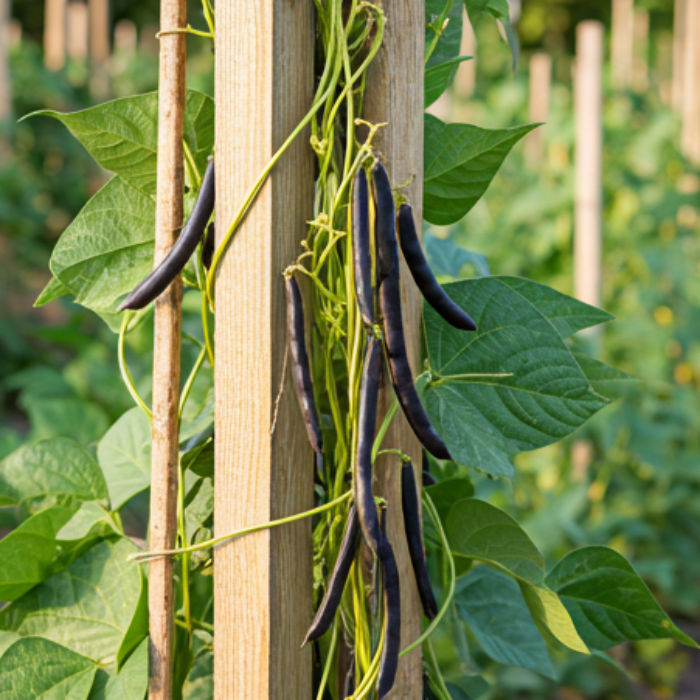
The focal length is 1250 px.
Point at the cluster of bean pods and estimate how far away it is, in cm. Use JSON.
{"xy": [370, 381], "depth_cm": 59.7}
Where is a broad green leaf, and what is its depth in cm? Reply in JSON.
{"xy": [502, 379], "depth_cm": 65.1}
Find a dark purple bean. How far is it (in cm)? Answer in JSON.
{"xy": [398, 322], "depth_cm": 59.9}
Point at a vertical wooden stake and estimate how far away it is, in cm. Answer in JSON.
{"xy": [696, 64], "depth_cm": 319.0}
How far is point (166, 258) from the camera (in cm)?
62.0
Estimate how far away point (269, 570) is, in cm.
60.2
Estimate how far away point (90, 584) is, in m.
0.680
